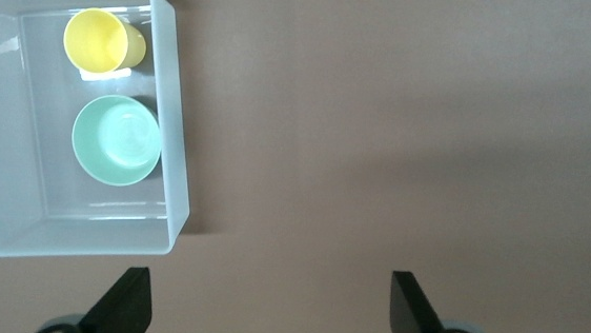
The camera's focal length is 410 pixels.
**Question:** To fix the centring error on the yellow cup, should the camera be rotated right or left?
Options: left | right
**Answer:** left

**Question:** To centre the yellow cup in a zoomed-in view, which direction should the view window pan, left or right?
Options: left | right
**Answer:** left

